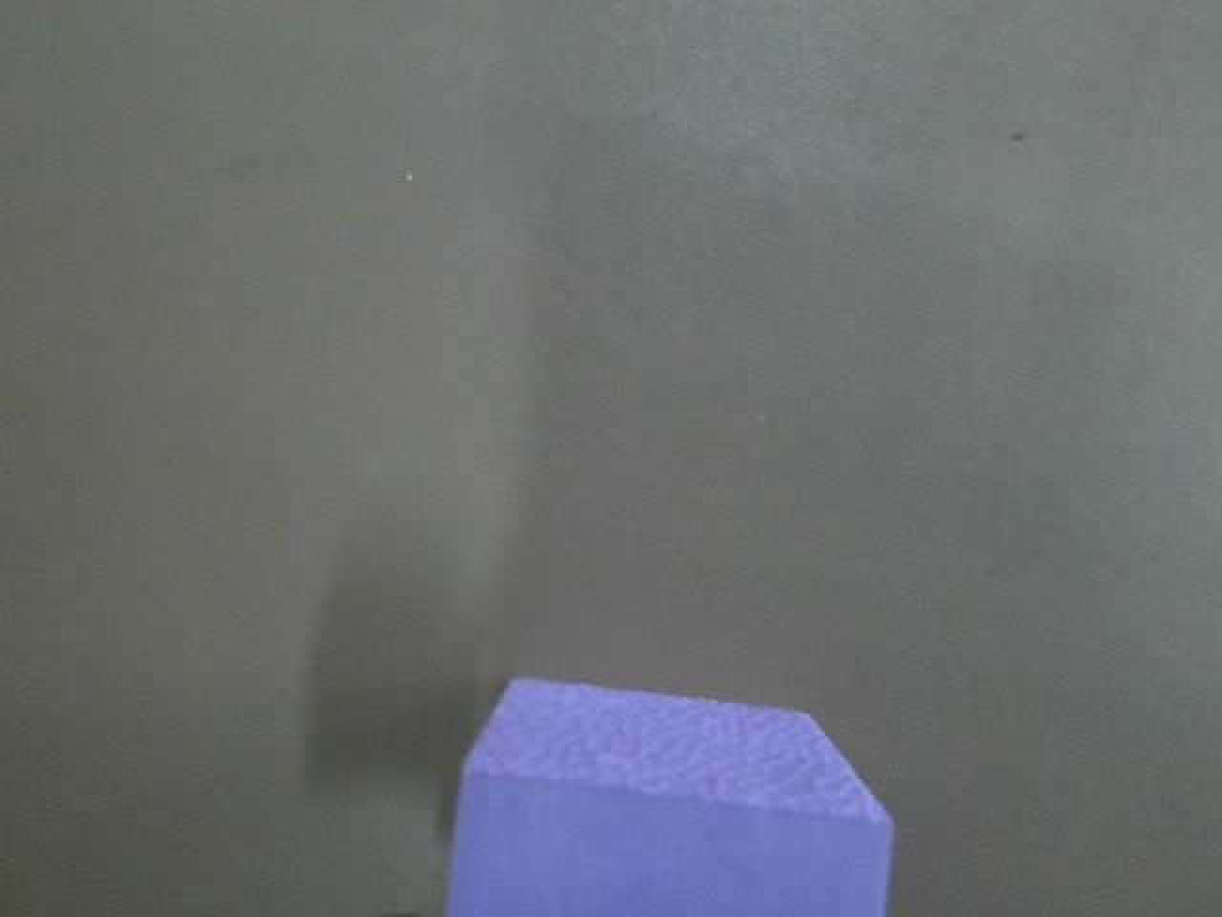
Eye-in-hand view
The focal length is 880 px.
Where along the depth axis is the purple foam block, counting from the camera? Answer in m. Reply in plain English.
Depth: 0.124 m.
